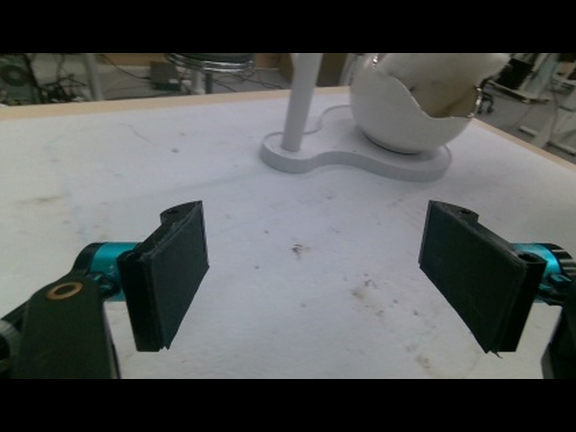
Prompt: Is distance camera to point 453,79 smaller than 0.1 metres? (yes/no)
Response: no

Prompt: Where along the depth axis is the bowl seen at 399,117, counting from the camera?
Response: 0.290 metres

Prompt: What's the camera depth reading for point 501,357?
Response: 0.178 metres

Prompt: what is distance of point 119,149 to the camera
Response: 0.262 metres

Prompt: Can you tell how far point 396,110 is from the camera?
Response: 0.288 metres

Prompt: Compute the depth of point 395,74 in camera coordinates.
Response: 0.277 metres

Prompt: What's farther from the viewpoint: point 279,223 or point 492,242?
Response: point 279,223

